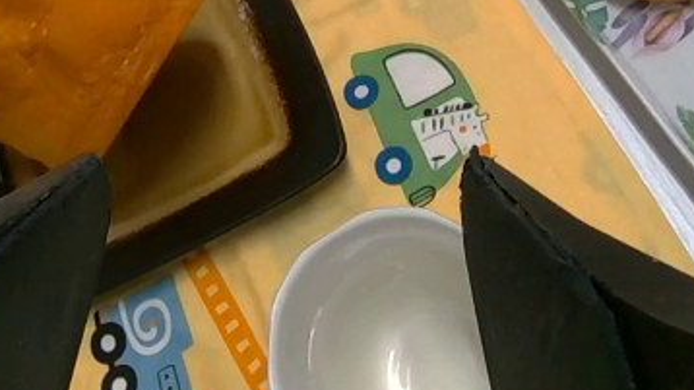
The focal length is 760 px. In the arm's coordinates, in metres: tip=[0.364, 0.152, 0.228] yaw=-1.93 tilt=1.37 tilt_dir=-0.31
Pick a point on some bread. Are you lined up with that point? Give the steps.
Bread: at (64, 49)
Where the gripper would land if lowered vertically: (379, 299)
Offset right in the picture ≈ -0.123 m
Offset up in the picture ≈ 0.100 m
Picture right, in the arm's axes = (cos(yaw), sin(yaw)) = (cos(-1.93), sin(-1.93)) = (-0.352, -0.936)
Picture up, in the arm's axes = (-sin(yaw), cos(yaw)) = (0.936, -0.352)
Move = offset right × picture right + offset up × picture up = -0.123 × (-0.352, -0.936) + 0.100 × (0.936, -0.352) = (0.137, 0.080) m
Goal = tip + move = (0.364, 0.152) + (0.137, 0.080) = (0.501, 0.232) m
Length of the move = √(0.137² + 0.080²) = 0.159 m
Lined up (within 0.02 m)? 0.159 ≥ 0.02, so no
